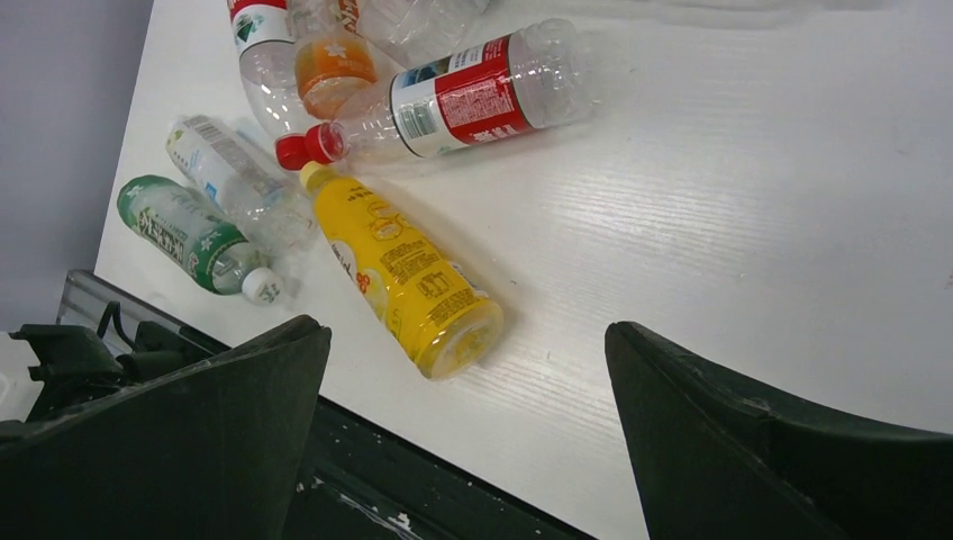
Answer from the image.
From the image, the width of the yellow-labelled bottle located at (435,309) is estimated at 5.8 cm.
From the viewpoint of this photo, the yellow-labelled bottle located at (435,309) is 30.0 cm away.
